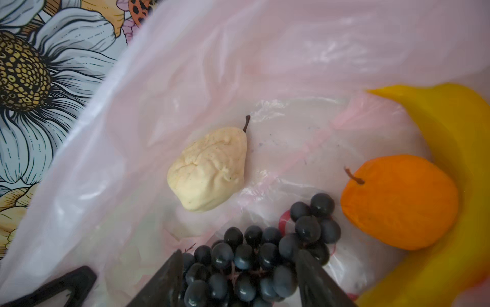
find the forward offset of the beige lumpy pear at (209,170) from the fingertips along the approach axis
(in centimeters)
6.7

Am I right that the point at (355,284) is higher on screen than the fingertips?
no

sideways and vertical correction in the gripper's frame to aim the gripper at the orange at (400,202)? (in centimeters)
9.2 to the right, 2.5 up

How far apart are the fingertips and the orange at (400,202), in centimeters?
9.6

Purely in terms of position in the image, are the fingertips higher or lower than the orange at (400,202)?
lower

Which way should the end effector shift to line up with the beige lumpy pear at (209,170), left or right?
left

